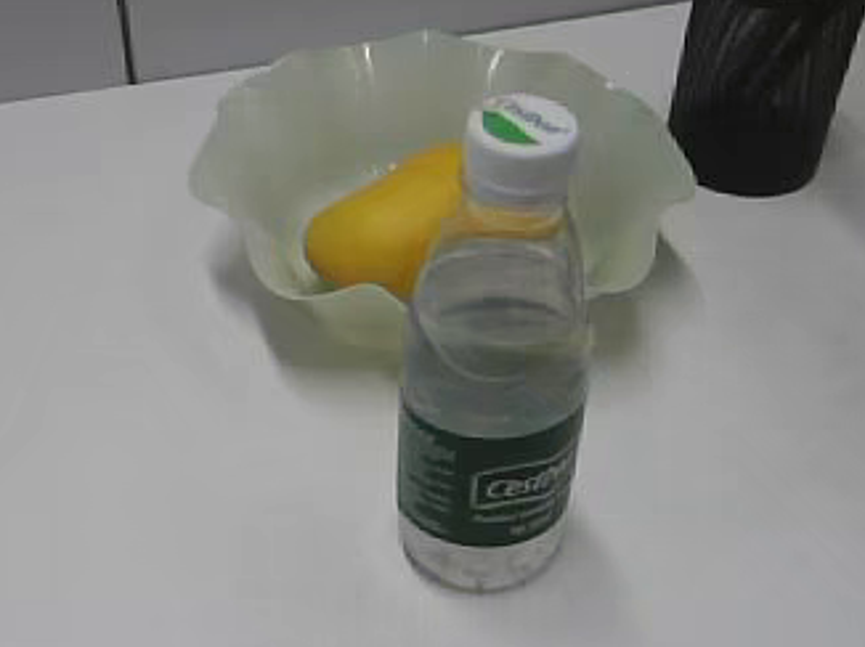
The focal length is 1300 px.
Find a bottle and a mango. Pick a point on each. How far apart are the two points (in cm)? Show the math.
Bottle: at (494, 351), depth ≈ 38.3 cm
Mango: at (372, 237), depth ≈ 53.3 cm
Offset in the image plane ≈ 7.6 cm
Depth offset = 53.3 − 38.3 = 15.0 cm
Distance = √(offset in the image plane² + depth offset²) = √(7.6² + 15.0²) = 16.8 cm
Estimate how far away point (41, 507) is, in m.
0.480
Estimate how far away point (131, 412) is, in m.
0.517
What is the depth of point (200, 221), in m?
0.610
